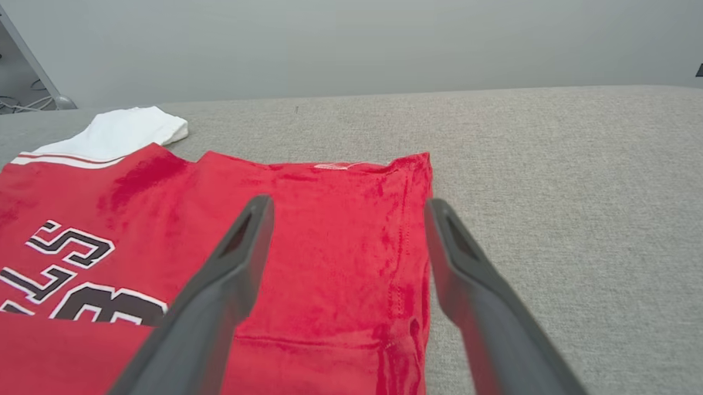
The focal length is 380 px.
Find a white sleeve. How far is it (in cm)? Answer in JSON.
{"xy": [121, 132], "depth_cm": 38.3}
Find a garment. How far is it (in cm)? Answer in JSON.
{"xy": [66, 240], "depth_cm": 26.9}
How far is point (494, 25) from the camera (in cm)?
51.3
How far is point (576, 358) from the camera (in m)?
0.178
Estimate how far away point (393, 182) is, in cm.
27.5
